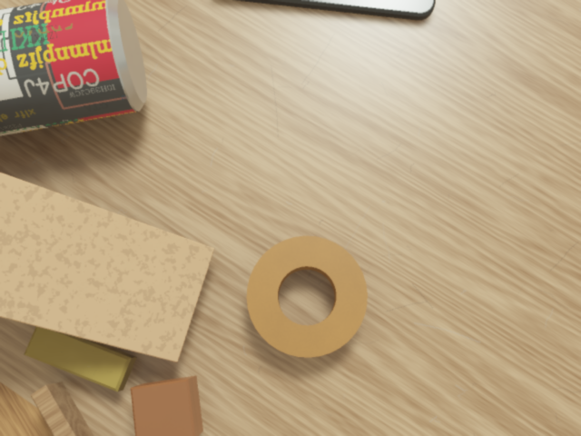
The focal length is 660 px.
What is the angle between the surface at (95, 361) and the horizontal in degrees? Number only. 0
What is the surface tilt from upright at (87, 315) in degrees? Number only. 59
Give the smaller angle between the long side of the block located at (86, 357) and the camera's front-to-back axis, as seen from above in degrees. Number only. 66
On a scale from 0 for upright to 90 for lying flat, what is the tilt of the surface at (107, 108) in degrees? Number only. 7
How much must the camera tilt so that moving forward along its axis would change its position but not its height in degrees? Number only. 80
